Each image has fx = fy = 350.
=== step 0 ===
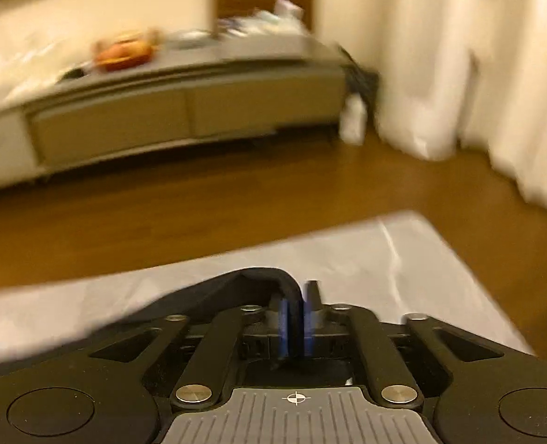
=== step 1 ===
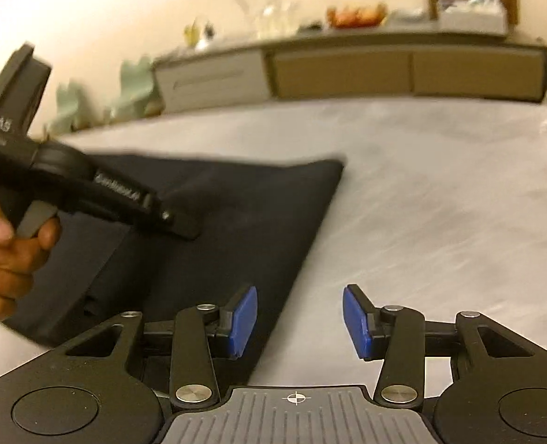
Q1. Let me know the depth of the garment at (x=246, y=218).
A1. about 30.8 centimetres

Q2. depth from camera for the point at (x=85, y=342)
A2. about 7.8 centimetres

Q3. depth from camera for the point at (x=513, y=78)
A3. about 101.1 centimetres

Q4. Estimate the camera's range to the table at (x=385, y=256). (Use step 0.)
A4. about 35.8 centimetres

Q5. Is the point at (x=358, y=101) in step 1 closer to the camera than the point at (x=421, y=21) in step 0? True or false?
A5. true

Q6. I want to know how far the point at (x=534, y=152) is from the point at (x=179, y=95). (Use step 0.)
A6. about 135.9 centimetres

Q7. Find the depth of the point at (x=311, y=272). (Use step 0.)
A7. about 34.1 centimetres

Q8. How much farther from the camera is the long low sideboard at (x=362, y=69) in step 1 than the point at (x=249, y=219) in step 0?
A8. 16.8 centimetres

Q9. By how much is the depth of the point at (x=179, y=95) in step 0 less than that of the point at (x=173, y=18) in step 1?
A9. 63.7 centimetres

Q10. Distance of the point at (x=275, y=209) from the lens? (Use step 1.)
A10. about 30.8 centimetres

